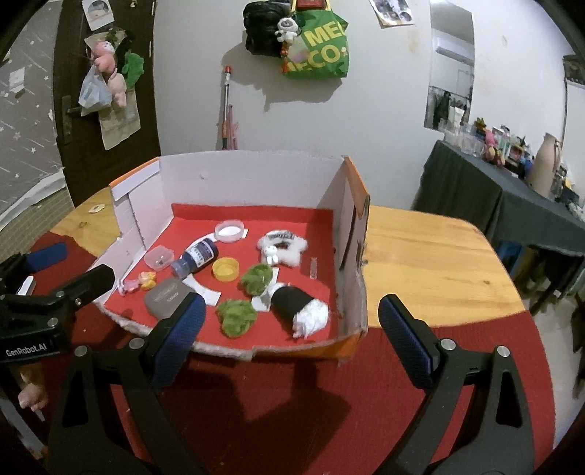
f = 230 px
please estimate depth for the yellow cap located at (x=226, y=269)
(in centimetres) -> Somewhere near 24.6 cm.
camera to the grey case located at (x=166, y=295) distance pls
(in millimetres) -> It's roughly 189 mm from the lens.
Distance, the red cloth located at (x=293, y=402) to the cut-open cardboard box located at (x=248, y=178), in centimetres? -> Around 27.0 cm.
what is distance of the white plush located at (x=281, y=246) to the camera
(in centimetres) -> I'd say 27.8 cm.
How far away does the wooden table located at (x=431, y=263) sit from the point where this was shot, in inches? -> Estimated at 10.7 in.
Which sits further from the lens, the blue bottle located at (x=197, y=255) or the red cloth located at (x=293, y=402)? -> I'd go with the blue bottle.
